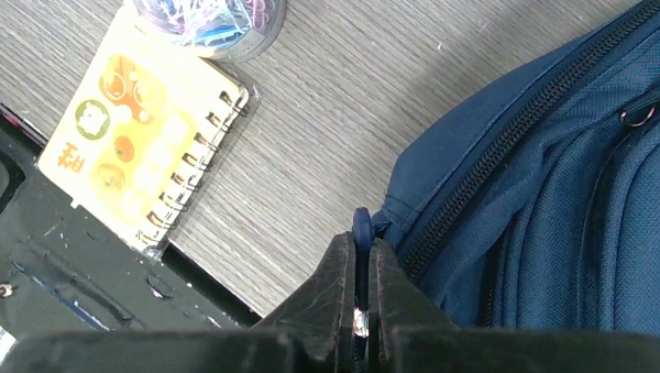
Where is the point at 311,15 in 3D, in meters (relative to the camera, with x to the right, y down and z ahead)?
(-0.009, -0.086, 0.245)

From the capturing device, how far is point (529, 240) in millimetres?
161

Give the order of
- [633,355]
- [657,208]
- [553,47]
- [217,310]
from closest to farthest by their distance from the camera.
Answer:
[633,355], [657,208], [553,47], [217,310]

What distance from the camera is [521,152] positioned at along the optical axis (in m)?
0.155

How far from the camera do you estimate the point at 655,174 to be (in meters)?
0.145

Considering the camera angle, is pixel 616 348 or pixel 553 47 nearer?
pixel 616 348

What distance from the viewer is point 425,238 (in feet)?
0.501

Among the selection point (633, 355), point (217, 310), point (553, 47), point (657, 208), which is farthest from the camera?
point (217, 310)

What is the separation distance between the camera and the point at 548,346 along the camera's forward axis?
3.2 cm

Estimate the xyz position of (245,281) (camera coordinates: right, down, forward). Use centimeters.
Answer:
(-4.7, 5.3, 27.1)

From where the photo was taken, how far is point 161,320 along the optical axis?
285 millimetres

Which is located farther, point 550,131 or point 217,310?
point 217,310

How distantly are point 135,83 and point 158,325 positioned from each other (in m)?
0.138

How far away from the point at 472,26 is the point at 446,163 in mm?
102

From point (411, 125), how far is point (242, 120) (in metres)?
0.090

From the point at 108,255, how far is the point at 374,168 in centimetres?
16.4

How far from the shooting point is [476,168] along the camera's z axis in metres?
0.153

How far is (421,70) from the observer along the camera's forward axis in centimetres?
23.6

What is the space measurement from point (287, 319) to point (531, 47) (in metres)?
0.197

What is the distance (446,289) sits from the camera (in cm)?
15.6

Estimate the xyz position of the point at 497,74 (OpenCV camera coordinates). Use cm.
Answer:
(8.3, -5.5, 22.8)

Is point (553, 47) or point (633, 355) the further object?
point (553, 47)

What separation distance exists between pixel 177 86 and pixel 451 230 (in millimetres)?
167
